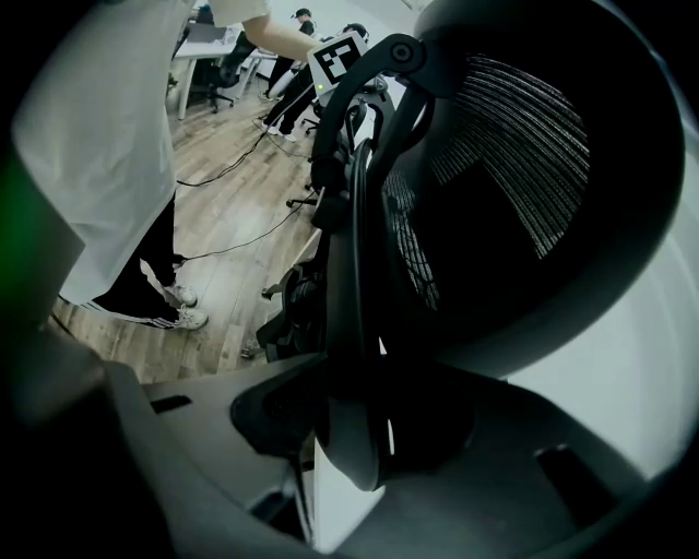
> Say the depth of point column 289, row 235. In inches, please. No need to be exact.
48 in from the camera.
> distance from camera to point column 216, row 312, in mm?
Close to 741 mm.
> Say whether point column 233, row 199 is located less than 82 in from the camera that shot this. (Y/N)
Y
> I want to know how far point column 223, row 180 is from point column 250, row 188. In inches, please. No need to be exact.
My estimate is 9 in.
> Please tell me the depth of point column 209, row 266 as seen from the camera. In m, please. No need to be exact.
Around 0.78 m.
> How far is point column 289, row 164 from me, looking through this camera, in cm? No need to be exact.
Maybe 151 cm.
